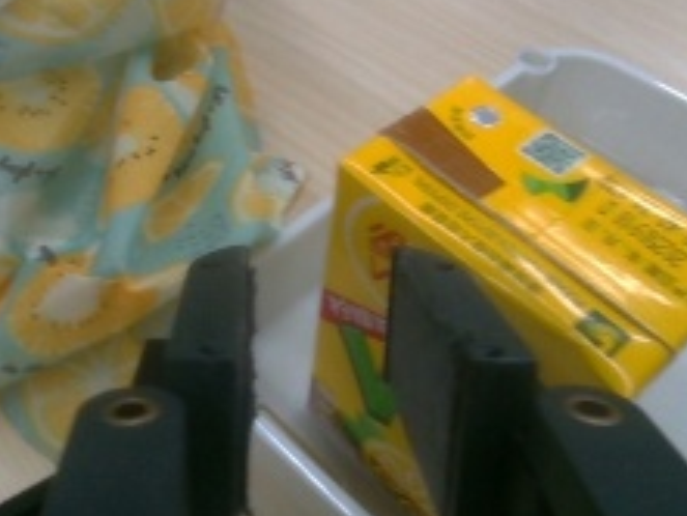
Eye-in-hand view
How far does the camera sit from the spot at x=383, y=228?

The camera is 131 millimeters from the spot at x=383, y=228.

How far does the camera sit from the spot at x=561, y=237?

The camera is 123 millimeters from the spot at x=561, y=237.

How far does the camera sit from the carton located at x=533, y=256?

The camera is 120 millimeters from the carton located at x=533, y=256.

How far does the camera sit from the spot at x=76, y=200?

The camera is 214 millimeters from the spot at x=76, y=200.

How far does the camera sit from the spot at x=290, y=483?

The camera is 172 millimeters from the spot at x=290, y=483.

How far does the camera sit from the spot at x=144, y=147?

The camera is 191 millimeters from the spot at x=144, y=147.

